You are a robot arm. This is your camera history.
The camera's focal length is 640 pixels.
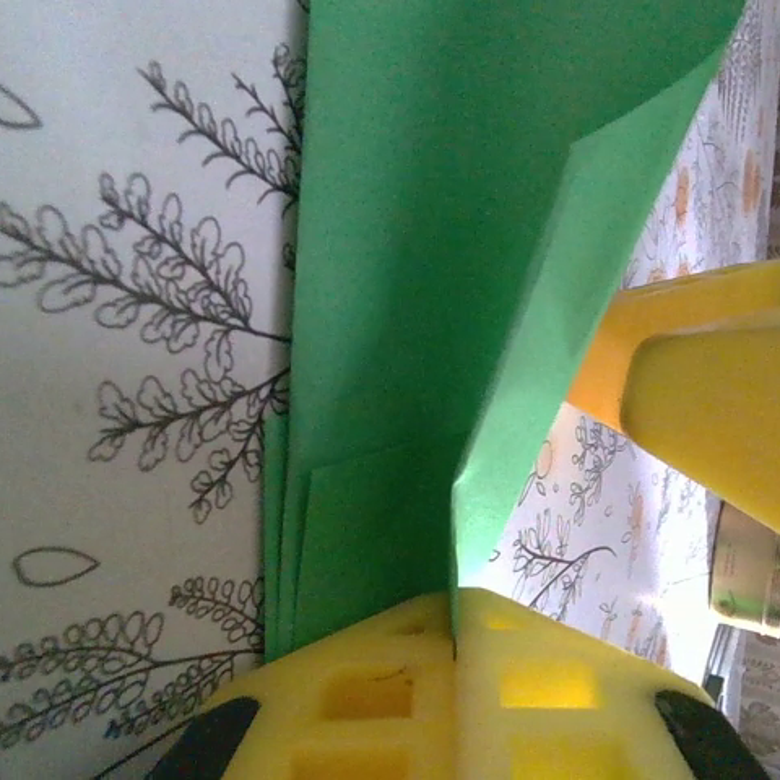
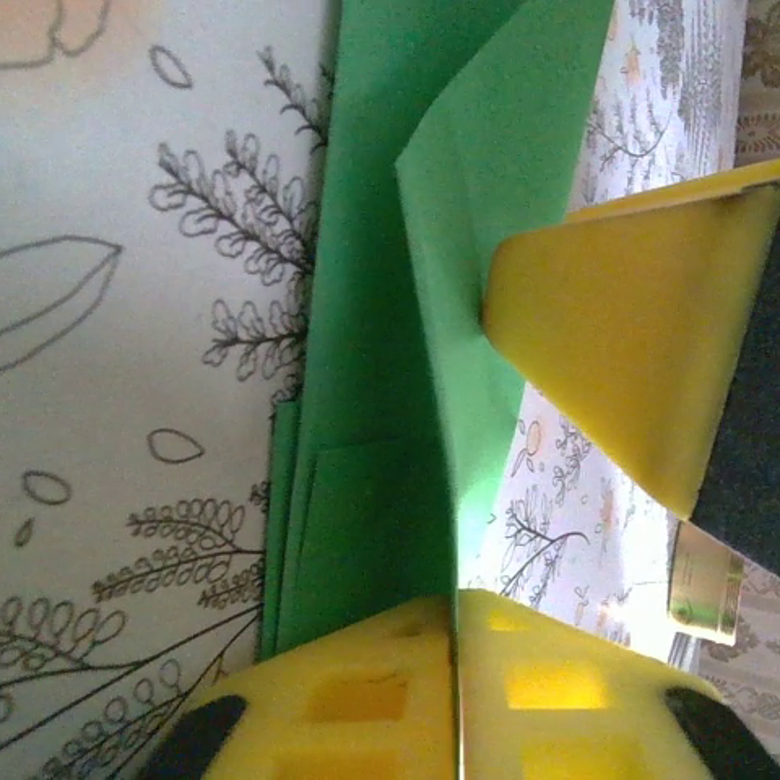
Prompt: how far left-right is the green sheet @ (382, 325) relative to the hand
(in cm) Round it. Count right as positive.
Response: -1

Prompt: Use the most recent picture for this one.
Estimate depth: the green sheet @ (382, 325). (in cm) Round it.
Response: 9

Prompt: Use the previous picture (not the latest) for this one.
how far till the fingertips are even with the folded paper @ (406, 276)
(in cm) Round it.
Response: 1

